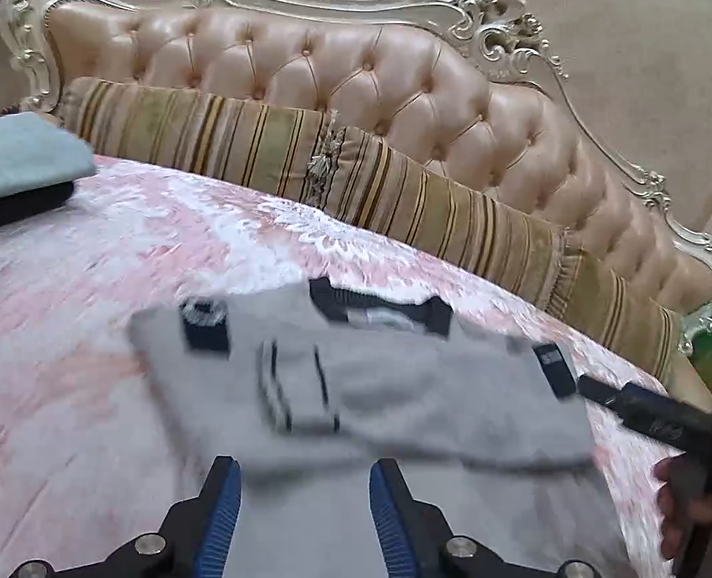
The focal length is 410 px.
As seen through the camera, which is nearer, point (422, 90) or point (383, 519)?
point (383, 519)

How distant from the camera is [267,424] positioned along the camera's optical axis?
200mm

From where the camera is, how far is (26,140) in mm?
284

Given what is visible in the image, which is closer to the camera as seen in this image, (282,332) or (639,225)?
(282,332)

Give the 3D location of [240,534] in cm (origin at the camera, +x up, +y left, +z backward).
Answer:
(-11.2, 5.2, -15.8)

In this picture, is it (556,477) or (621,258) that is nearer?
(556,477)

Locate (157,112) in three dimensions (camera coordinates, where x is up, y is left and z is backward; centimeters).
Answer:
(33.8, 34.0, -63.0)

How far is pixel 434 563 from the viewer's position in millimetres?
68

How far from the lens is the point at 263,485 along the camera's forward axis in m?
0.182

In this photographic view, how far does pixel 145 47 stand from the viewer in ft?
2.307

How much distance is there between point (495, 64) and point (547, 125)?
200 millimetres

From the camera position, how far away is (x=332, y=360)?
0.841ft

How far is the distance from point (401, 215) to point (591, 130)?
0.767 m

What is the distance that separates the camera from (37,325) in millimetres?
202

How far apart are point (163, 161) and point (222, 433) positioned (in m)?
0.610

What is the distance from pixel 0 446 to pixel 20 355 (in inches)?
2.52

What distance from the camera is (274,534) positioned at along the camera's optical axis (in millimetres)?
164

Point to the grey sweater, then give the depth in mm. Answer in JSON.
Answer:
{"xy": [376, 396], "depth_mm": 246}
